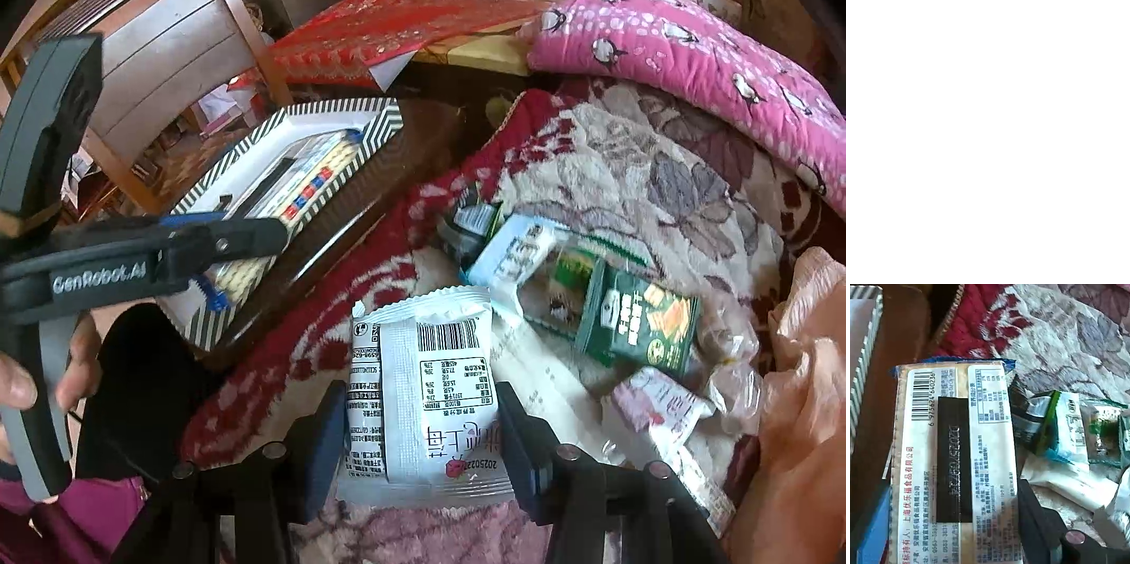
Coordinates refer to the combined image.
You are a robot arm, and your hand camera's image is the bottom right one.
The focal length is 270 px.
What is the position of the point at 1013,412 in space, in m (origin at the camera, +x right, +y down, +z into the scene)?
(0.021, -0.010, 0.237)

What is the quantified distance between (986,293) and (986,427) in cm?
31.0

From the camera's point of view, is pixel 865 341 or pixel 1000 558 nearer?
pixel 1000 558

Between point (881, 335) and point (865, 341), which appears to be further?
point (881, 335)

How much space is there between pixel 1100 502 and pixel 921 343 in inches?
9.96

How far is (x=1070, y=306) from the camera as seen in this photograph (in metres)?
0.39

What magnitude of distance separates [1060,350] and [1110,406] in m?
0.12

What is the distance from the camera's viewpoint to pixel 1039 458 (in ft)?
0.81

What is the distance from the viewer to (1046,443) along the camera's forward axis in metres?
0.24

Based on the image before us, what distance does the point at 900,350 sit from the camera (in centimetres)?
27.1

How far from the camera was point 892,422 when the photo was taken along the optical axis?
231mm

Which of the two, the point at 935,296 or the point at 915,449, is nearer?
the point at 915,449

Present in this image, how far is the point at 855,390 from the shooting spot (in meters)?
0.20

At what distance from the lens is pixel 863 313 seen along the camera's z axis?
0.889ft

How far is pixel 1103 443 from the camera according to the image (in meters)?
0.25

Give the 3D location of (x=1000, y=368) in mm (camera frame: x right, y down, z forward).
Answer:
(6, -29, 139)

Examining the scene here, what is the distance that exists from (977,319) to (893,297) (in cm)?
12.0
